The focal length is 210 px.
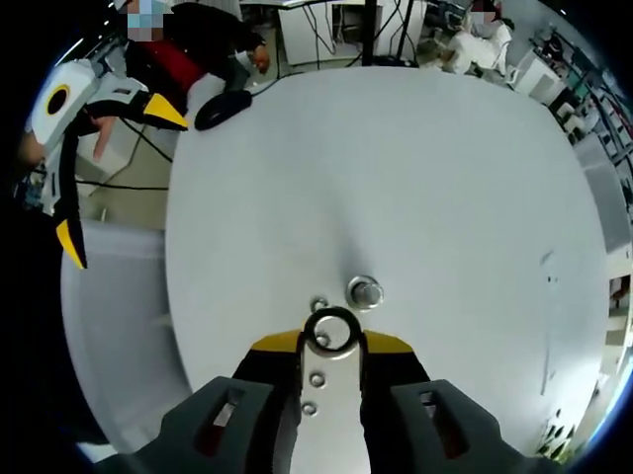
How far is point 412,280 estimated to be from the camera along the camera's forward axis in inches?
8.46

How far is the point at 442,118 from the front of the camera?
0.867 feet

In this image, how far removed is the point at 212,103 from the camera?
261 millimetres

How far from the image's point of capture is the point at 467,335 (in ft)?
0.641

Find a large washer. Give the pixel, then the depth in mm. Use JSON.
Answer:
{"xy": [333, 312], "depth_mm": 126}

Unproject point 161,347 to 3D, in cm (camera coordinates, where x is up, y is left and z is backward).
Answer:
(-15.3, 23.8, -21.0)

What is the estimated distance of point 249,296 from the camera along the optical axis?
0.720ft

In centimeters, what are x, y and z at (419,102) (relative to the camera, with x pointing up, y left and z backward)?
(24.1, -16.4, -27.3)

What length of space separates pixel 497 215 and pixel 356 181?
0.710 ft

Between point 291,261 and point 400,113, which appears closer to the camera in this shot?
point 291,261

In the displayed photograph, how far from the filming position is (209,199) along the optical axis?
0.820 ft

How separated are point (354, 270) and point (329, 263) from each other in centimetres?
2.7

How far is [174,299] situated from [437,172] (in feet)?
1.292

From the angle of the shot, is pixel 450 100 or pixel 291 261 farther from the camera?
pixel 450 100

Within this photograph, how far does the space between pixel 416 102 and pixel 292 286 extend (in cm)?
34.9

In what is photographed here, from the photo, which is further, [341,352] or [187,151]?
[187,151]

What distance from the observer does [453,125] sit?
0.261 m

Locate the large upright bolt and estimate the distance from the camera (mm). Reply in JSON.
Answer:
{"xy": [365, 292], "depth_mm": 153}

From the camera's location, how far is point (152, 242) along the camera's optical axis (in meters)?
0.236
